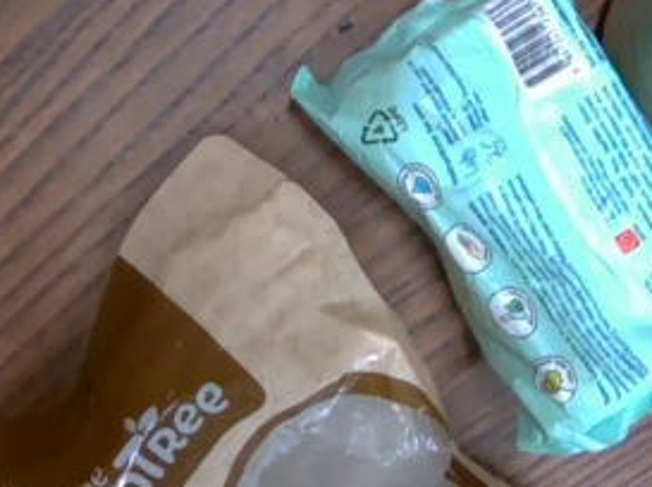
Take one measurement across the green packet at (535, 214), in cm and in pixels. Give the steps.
Actual size ≈ 12.2 cm
Opposite edges: (415, 9), (649, 408)
Apparent size = √((649 - 415)² + (408 - 9)²) = 463 px
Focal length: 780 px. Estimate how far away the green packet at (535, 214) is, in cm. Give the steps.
Depth = focal length · actual size / apparent size = 780 · 12.2 / 463 = 20.6 cm
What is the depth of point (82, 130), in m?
0.222
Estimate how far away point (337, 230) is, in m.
0.208
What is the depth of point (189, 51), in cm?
22.1
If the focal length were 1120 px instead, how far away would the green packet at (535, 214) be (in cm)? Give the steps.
Depth = focal length · actual size / apparent size = 1120 · 12.2 / 463 = 29.5 cm
